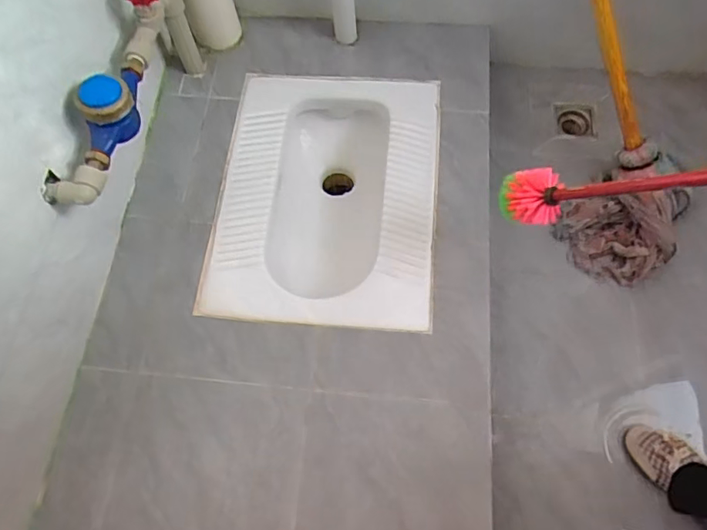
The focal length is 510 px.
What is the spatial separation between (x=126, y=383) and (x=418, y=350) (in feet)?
1.68

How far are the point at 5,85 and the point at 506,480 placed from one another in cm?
100.0

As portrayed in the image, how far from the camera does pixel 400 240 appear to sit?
999mm

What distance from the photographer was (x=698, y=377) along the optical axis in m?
1.02

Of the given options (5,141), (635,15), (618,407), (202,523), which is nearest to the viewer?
(5,141)

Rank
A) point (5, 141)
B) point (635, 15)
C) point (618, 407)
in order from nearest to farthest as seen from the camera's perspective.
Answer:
point (5, 141), point (618, 407), point (635, 15)

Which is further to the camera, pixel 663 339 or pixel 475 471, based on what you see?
pixel 663 339

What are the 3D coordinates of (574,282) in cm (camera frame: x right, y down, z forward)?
(46.4, 3.7, 109.0)

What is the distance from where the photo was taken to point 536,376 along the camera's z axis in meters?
1.04

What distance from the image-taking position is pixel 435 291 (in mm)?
953

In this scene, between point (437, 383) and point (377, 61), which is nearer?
point (437, 383)

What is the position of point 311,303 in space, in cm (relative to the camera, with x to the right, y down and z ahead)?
(-7.7, 7.2, 94.4)

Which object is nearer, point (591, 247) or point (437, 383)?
point (437, 383)

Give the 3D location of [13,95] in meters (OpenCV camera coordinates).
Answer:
(-0.468, -0.233, 0.698)

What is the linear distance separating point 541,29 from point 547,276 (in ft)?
1.93

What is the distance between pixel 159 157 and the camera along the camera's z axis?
1055 mm

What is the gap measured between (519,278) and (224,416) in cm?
65.9

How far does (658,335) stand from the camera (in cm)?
104.9

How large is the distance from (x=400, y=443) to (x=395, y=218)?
0.42 metres

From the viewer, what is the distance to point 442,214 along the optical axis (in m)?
1.02

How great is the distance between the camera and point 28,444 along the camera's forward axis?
2.581 feet

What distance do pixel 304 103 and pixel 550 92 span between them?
0.63m

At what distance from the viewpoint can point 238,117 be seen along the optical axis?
3.684 ft
